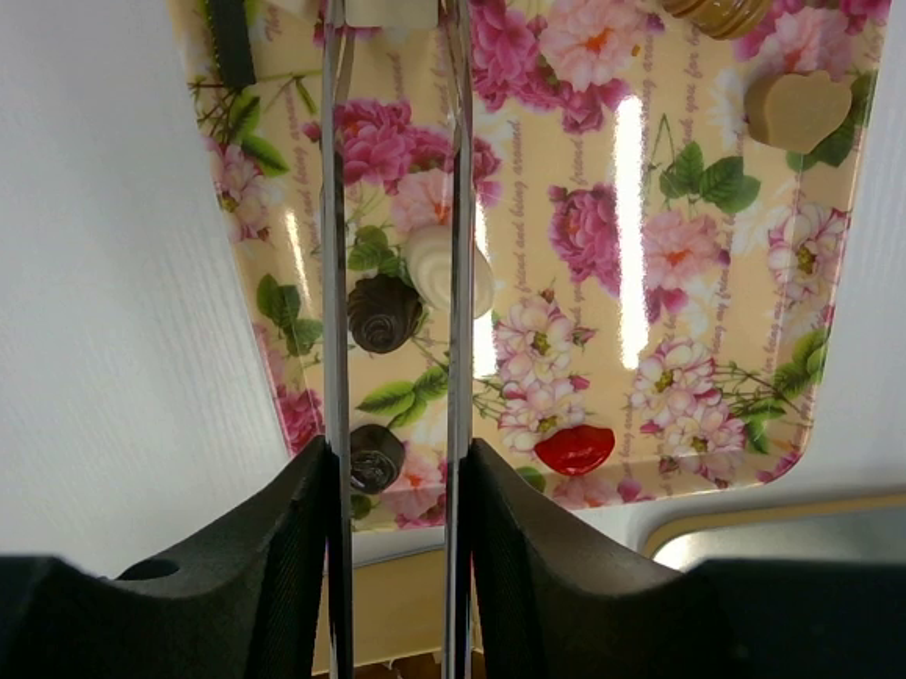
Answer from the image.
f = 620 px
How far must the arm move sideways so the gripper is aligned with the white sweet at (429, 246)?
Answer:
right: 0.011m
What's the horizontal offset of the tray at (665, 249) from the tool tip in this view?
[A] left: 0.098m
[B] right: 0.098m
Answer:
B
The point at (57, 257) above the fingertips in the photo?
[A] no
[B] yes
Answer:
B
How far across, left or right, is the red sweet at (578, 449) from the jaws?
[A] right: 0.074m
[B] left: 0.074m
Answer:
A
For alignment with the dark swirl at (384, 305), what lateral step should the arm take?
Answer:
left: 0.006m
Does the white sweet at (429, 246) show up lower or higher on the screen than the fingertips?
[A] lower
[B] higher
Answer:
B
